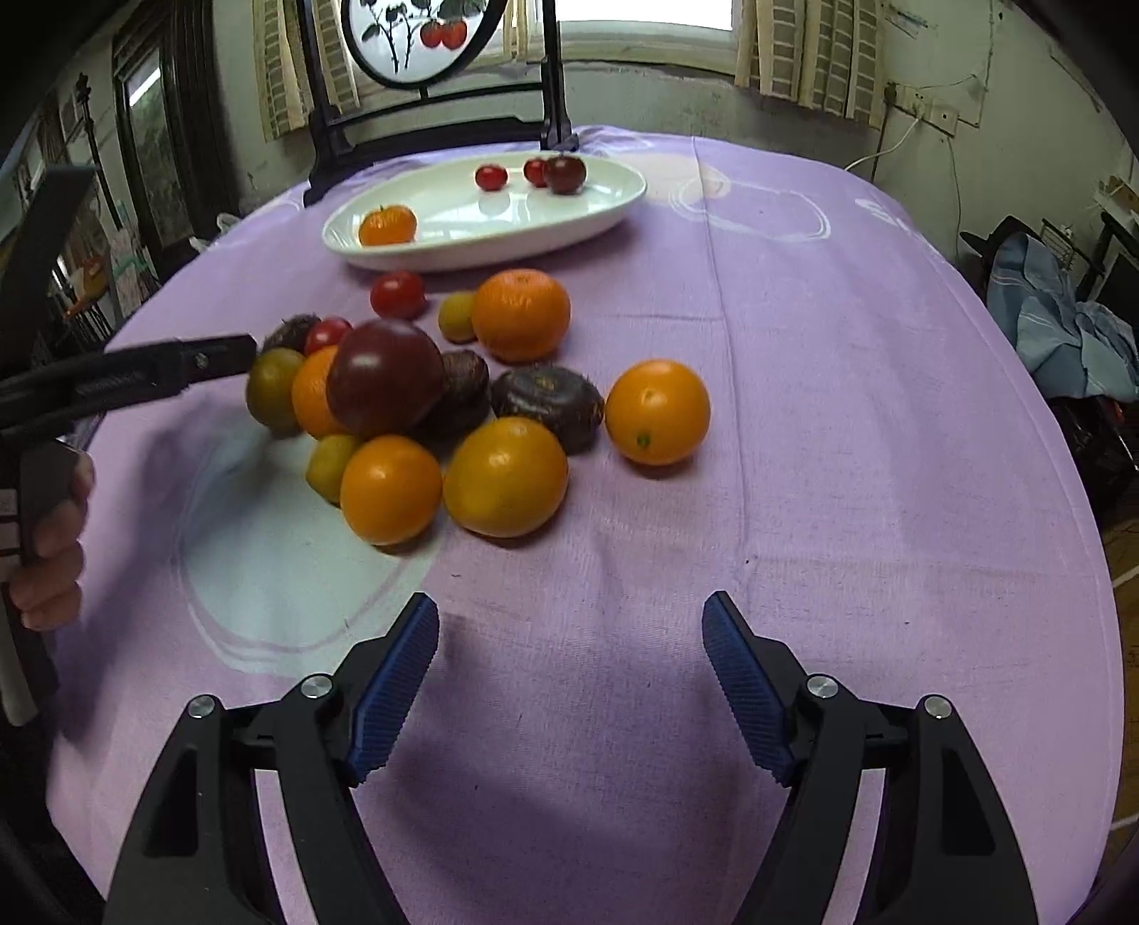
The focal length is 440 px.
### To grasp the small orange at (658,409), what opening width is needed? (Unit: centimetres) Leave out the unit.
3.6

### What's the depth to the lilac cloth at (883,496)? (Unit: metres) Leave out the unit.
0.143

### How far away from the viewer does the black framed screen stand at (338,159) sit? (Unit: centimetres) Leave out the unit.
44.2

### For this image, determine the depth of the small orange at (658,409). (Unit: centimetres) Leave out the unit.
13.9

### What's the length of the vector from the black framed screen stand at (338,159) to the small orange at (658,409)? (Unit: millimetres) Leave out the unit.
660

